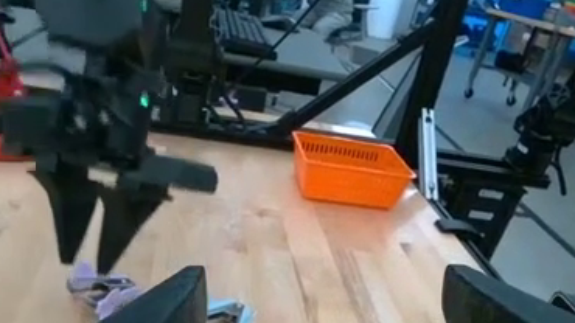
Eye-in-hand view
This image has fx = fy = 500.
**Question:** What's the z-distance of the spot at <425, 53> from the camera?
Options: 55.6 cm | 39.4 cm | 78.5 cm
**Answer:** 78.5 cm

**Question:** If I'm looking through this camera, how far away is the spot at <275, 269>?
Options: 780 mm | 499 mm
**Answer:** 499 mm

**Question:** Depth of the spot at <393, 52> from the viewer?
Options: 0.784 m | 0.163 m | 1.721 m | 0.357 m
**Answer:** 0.784 m

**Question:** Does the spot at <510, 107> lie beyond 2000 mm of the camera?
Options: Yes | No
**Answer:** Yes

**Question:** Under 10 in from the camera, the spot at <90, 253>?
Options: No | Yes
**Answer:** No

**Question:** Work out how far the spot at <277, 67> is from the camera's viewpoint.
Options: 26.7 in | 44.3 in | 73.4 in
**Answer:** 44.3 in

